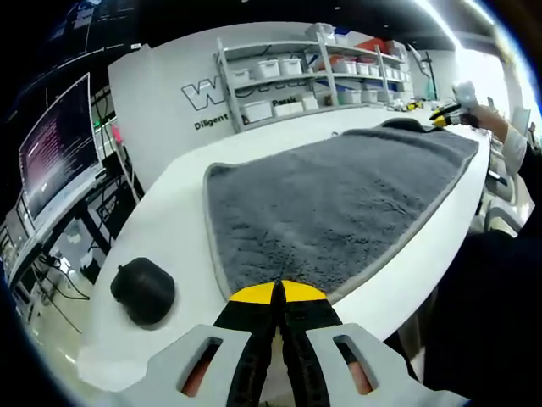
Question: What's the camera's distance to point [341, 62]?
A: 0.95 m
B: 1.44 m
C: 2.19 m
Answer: C

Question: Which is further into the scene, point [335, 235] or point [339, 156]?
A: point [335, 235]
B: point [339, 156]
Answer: B

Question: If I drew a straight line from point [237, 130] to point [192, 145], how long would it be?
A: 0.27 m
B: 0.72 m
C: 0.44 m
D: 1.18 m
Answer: B

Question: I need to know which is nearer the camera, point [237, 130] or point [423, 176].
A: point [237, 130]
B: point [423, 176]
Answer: B

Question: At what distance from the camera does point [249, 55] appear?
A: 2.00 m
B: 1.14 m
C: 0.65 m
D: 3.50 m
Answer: A

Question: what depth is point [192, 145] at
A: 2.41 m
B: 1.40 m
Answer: A

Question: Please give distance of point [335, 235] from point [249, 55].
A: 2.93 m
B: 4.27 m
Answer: A

